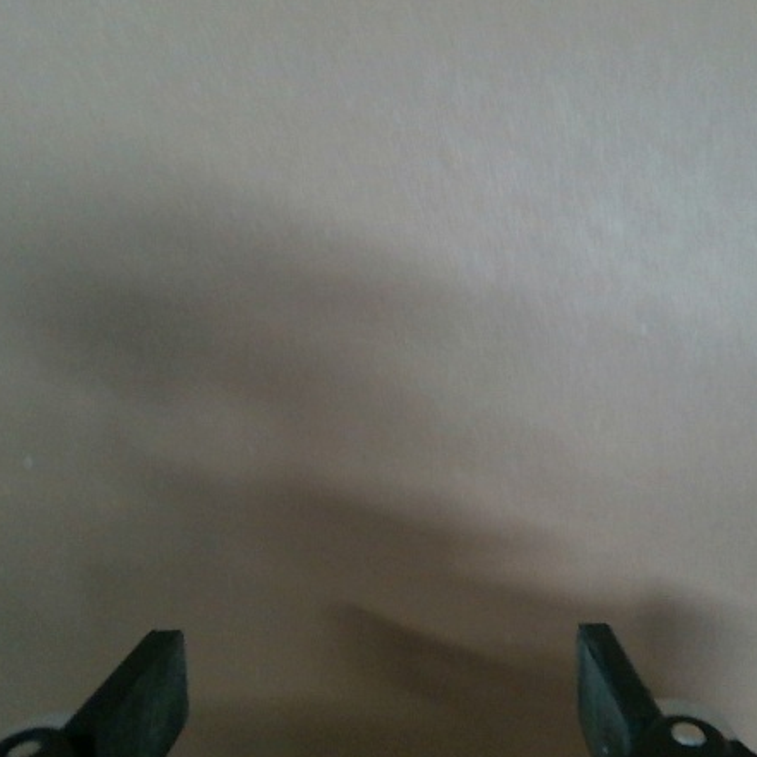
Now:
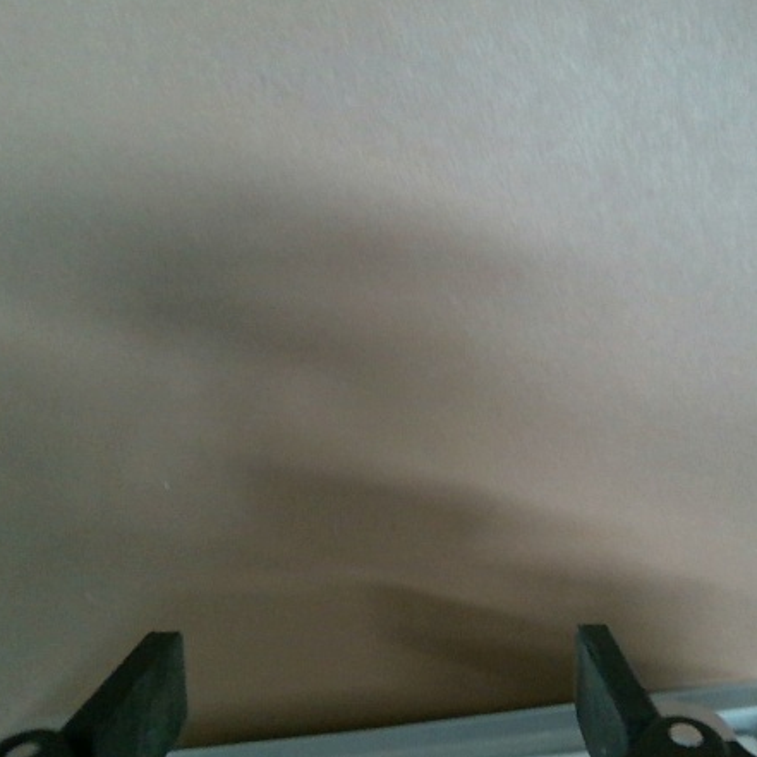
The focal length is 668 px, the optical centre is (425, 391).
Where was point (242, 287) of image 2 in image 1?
[320, 620]
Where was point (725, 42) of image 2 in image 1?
[744, 466]
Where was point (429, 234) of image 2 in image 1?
[490, 590]
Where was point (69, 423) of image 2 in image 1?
hidden
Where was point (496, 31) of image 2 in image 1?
[564, 443]
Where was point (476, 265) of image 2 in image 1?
[527, 616]
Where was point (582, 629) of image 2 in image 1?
on the gripper
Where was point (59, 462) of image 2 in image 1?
hidden
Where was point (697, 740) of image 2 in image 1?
on the gripper
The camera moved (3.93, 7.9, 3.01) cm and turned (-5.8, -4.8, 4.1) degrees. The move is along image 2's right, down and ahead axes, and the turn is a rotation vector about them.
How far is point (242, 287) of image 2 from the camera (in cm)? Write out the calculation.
Same point in image 1: (320, 620)
Lens distortion: small
Corrected for the turn = (320, 620) rotated by (5.8, 4.8, -4.1) degrees = (393, 550)
Parallax in y = 550 - 287 = 263 px
Pixels from centre = 550 - 391 = 159 px
Depth = (focal length * move down - pixels from centre * move ahead) / parallax = (668 * 7.9 - 159 * 3.01) / 263 = (5277.2 - 478.59) / 263 = 4798.61 / 263 = 18.2 cm
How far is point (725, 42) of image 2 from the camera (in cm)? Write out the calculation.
Same point in image 1: (744, 466)
Lens distortion: small
Corrected for the turn = (744, 466) rotated by (5.8, 4.8, -4.1) degrees = (816, 374)
Parallax in y = 374 - 42 = 332 px
Pixels from centre = 374 - 391 = -17 px
Depth = (focal length * move down - pixels from centre * move ahead) / parallax = (668 * 7.9 - (-17) * 3.01) / 332 = (5277.2 - (-51.17)) / 332 = 5328.37 / 332 = 16.0 cm
